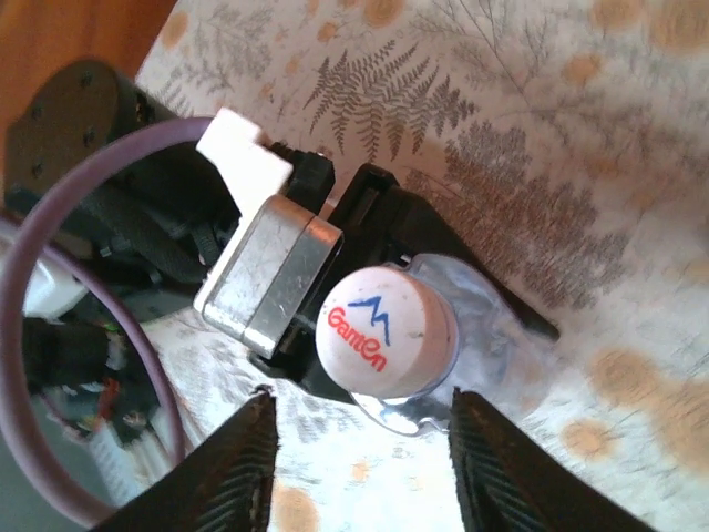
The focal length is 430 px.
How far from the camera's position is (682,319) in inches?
8.70

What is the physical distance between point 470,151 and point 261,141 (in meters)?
0.186

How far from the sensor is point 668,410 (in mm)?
218

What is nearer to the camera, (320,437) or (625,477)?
(625,477)

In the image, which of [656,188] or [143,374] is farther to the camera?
[143,374]

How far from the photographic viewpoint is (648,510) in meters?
0.215

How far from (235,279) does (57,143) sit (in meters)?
0.094

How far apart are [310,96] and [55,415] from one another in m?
0.448

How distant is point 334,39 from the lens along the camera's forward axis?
377 mm

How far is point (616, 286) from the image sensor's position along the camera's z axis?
23.9 centimetres

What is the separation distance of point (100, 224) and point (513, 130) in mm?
246

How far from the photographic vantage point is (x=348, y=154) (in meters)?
0.348

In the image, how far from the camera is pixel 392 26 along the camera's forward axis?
1.139 feet

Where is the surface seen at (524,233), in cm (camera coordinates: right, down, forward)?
(10.5, -2.3, 26.8)

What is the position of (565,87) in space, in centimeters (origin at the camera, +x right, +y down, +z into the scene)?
(13.2, -11.6, 27.0)

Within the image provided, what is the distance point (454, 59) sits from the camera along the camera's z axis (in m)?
0.313

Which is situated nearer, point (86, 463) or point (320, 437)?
point (320, 437)

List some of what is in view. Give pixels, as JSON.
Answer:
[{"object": "cap", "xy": [386, 333]}]
